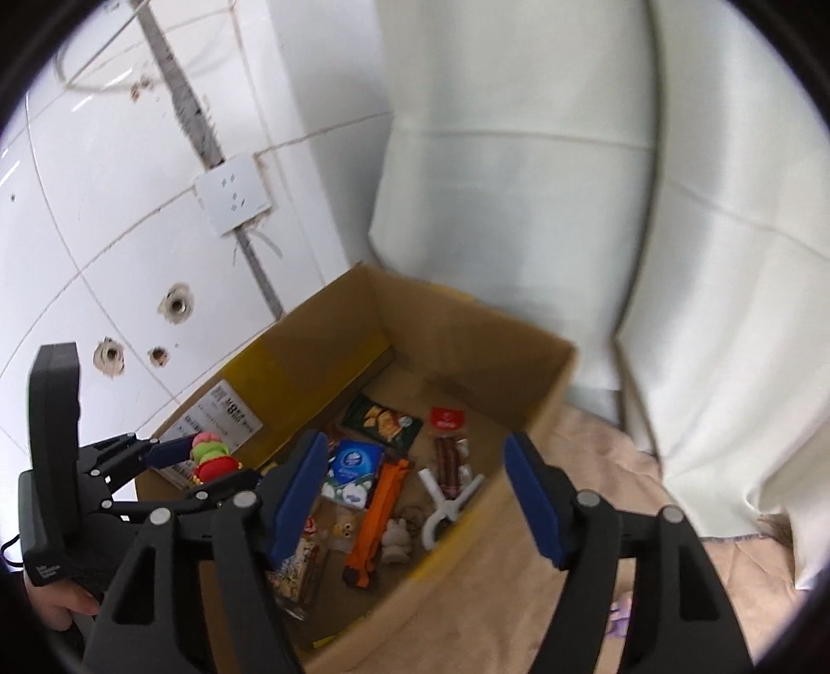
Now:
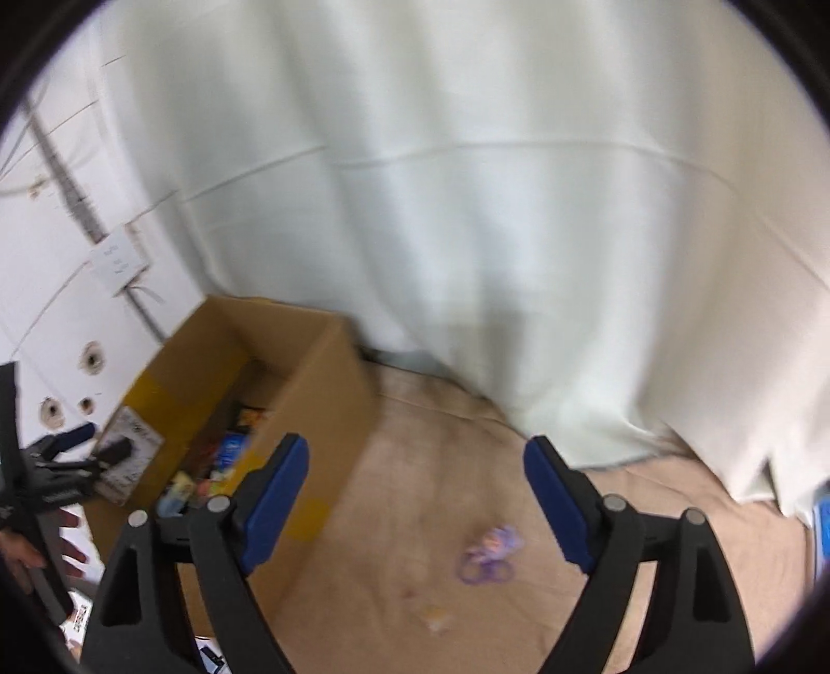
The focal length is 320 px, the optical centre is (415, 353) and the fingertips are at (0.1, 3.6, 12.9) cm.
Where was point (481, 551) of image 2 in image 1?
[619, 610]
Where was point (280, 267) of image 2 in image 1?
[505, 263]
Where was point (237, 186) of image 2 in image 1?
[499, 144]
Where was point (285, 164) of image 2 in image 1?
[584, 146]
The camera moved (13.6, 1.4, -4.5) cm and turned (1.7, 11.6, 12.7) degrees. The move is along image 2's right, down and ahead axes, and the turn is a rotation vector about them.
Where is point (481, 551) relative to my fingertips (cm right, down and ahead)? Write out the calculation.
Match in image 1: (619, 610)
Lens distortion: too large to triangulate
Depth by eye ≈ 26.0 cm
Right of the camera ≈ 6.4 cm
Down from the camera ≈ 19.1 cm
From the fingertips = (right, down, depth) - fingertips = (6.4, 19.1, 26.0) - (0.1, 3.6, 12.9) = (6.3, 15.5, 13.1) cm
Between the fingers? no
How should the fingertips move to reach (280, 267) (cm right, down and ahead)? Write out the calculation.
Match in image 1: (505, 263)
Lens distortion: too large to triangulate
Depth by eye ≈ 28.1 cm
Right of the camera ≈ -13.0 cm
Down from the camera ≈ -8.2 cm
From the fingertips = (right, down, depth) - fingertips = (-13.0, -8.2, 28.1) - (0.1, 3.6, 12.9) = (-13.1, -11.8, 15.2) cm
Between the fingers? no
